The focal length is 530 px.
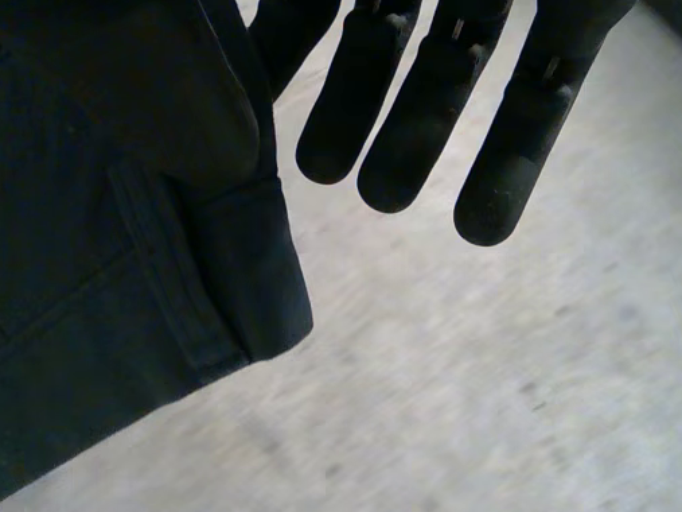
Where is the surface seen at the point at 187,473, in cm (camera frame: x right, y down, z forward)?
(-13.5, 19.0, 46.9)

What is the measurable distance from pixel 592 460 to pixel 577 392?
0.074m

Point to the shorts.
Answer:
(31, 314)

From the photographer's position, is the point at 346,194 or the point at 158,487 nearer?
the point at 158,487

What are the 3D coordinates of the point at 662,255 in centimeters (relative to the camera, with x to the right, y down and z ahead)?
(47.3, -0.2, 79.4)

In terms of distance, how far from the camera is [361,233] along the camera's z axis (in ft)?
2.045

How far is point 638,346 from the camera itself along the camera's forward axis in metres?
0.707

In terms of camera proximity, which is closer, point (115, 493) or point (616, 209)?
point (115, 493)

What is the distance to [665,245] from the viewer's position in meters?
0.805

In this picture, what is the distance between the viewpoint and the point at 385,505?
1.704 feet

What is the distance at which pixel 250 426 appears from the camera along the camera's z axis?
50.1 centimetres

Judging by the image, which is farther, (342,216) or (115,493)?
(342,216)

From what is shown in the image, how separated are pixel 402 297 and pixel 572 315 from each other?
23.8cm

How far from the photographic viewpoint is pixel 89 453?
1.467 feet

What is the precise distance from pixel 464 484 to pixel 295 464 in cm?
18.0

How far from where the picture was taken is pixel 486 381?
1.990 feet

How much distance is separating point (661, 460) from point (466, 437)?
0.265 metres

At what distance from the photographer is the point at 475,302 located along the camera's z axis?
0.640 metres
